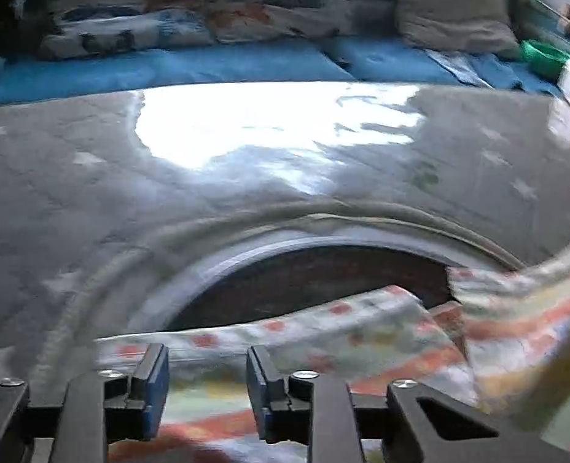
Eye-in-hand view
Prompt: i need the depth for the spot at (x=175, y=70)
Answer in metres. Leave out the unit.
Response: 1.246

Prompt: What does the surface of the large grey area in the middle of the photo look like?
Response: It looks smooth and glossy, with a bright white reflection on it.

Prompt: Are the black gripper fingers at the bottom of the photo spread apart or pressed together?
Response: Spread apart

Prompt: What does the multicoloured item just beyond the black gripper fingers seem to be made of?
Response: It seems to be made of soft fabric.

